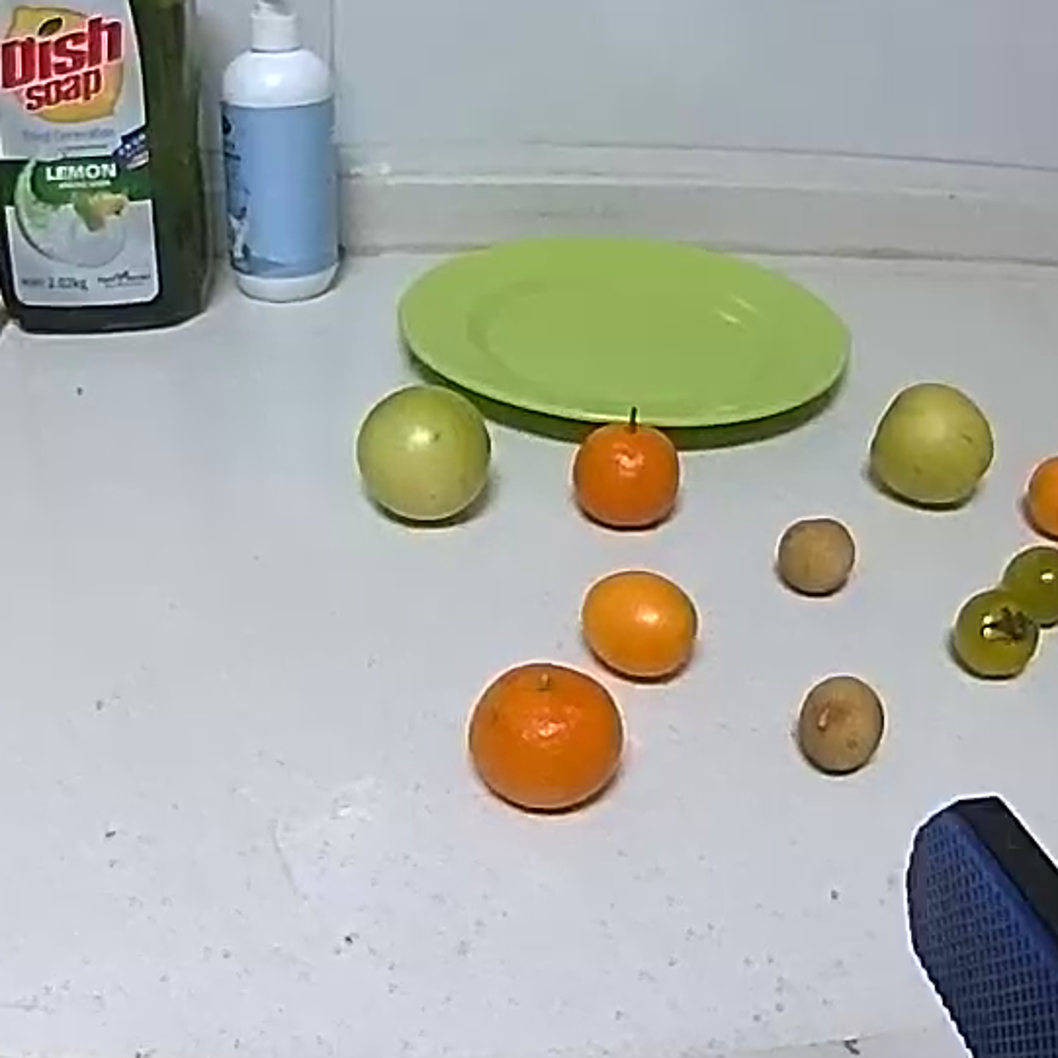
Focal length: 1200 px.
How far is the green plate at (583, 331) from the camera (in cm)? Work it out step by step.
True size ≈ 21.7 cm
Edge pixels: (402, 311), (848, 354)
Size in the image = √((848 - 402)² + (354 - 311)²) = 448 px
Distance from the camera = focal length · true size / size in the image = 1200 · 21.7 / 448 = 58.1 cm
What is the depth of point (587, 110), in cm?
68.9
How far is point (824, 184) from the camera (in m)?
0.70
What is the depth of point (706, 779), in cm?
33.5
